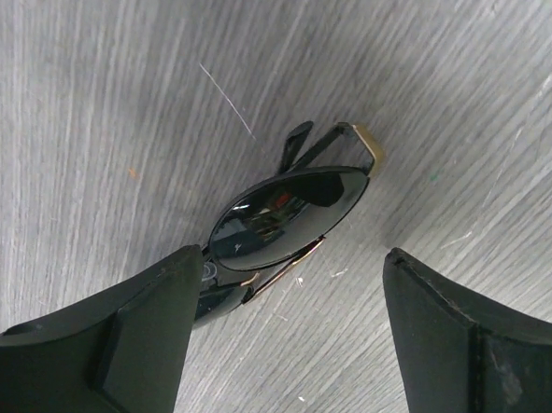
Input: The point at (x=348, y=168) and the point at (x=217, y=351): which of them is farther from the lens?
Output: I think the point at (x=217, y=351).
Input: Which lies at the greater depth: the point at (x=461, y=107) or the point at (x=288, y=156)?
Output: It's the point at (x=288, y=156).
Input: Checking: how far is the point at (x=260, y=364) from my camera right now? (Unit: centimetres) Round it.
Output: Around 21 cm.
Input: please estimate depth for the point at (x=79, y=117)
(Unit: centimetres) Round it.
Output: 16 cm, roughly.
Input: camera to the point at (x=290, y=192) distance pls
(Unit: centimetres) Round it.
Output: Close to 13 cm.
